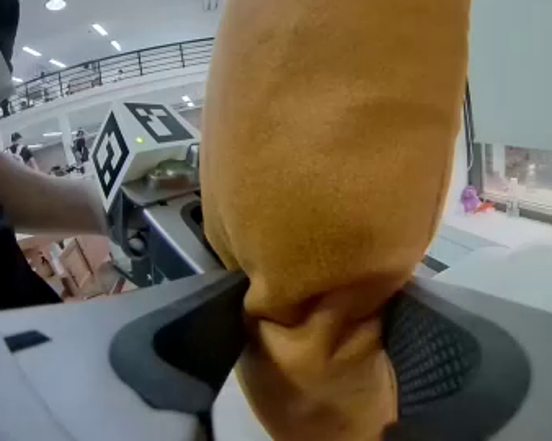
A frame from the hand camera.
**What depth would a depth sensor at the camera report for pixel (193,188) (inches)? Digits only.**
8.6

**Which is farther out, pixel (139,187) or pixel (365,49)?**
pixel (139,187)

**Find the depth of pixel (474,167). I need it in inches. Digits only.**
45.1

**does pixel (196,253) sit further than 10 inches away from the lens**
no

**Where along the depth axis is pixel (353,30), counting from the camera (inches)? Digits only.**
2.3

